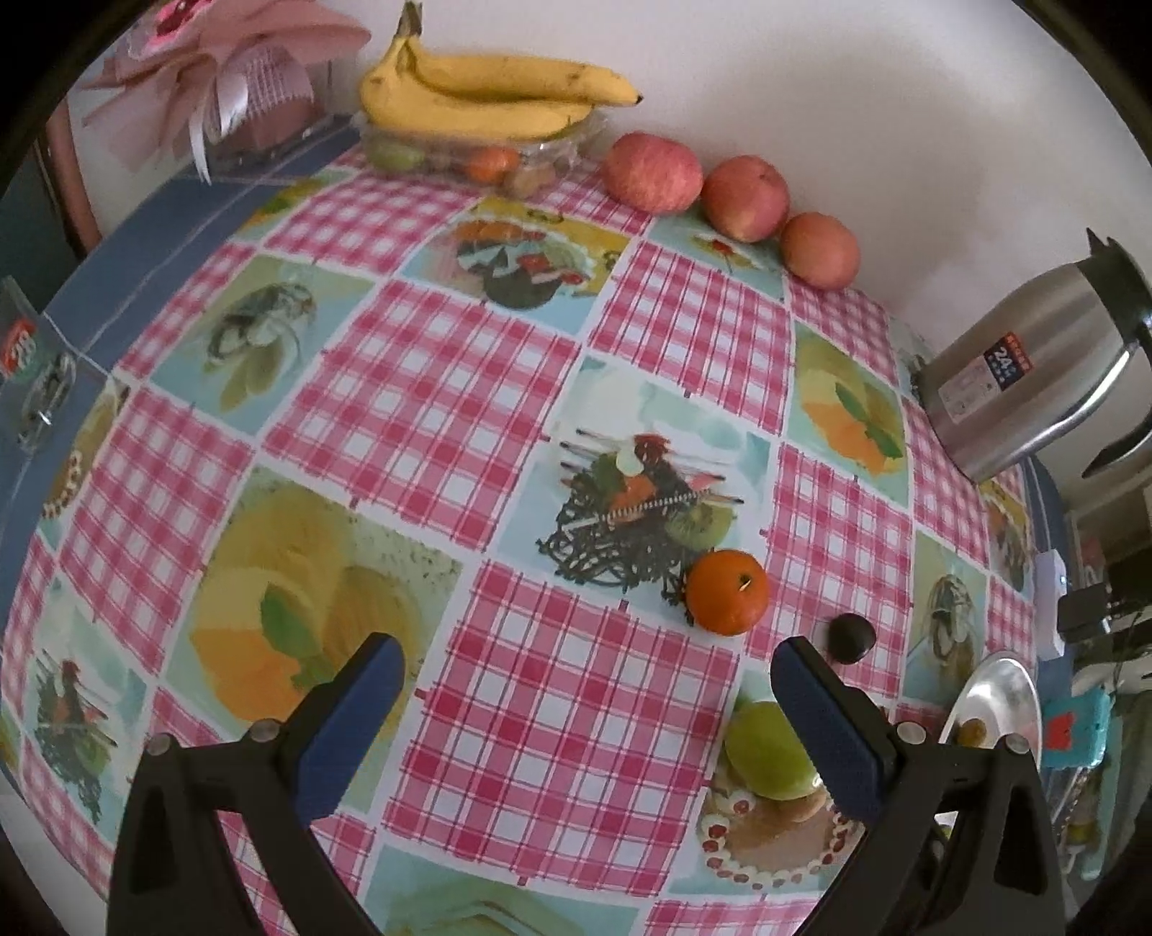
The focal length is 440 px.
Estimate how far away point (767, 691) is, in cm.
18.5
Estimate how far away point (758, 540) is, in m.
0.211
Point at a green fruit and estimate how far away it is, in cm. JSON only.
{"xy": [765, 752], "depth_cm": 14.6}
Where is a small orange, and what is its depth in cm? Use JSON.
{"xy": [726, 590], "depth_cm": 16.8}
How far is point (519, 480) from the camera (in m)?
0.195
